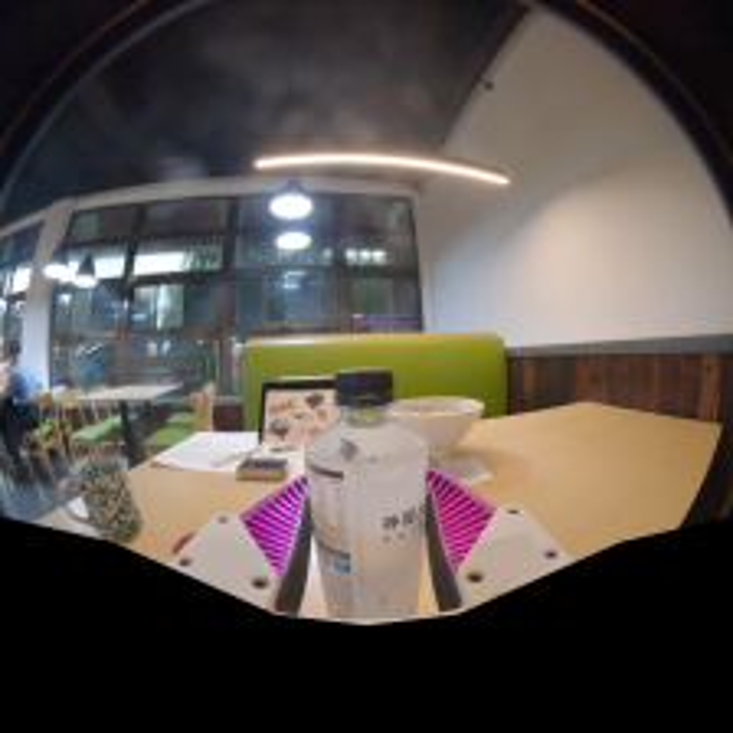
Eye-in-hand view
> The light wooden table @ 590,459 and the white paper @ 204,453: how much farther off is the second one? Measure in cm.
Around 16.8 cm deeper.
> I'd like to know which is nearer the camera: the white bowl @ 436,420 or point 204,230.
Closer: the white bowl @ 436,420
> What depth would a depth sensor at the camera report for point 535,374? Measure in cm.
The camera is 114.2 cm from point 535,374.
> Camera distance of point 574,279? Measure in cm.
108.6 cm or so.
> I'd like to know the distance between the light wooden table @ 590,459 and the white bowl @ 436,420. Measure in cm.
roughly 31.2 cm
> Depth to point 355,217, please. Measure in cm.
Maybe 298.0 cm.
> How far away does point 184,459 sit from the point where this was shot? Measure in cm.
Estimated at 48.4 cm.
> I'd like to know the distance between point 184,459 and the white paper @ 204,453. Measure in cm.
~6.0 cm
